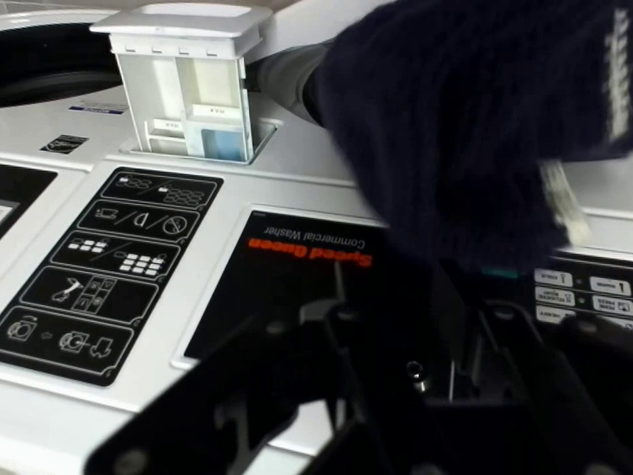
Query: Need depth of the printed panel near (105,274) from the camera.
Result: It's 36.1 centimeters away.
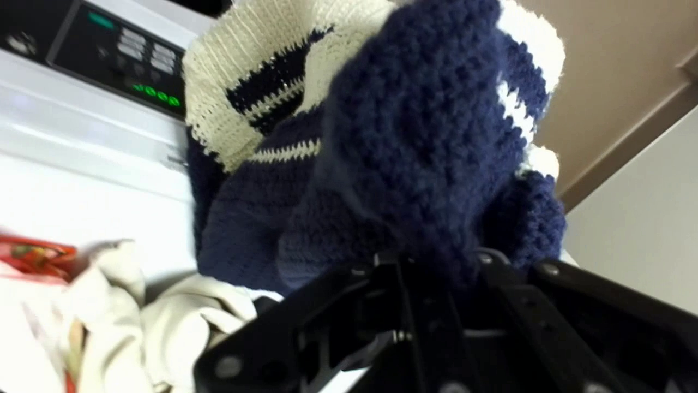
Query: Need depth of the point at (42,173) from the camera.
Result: It's 35.9 centimeters away.
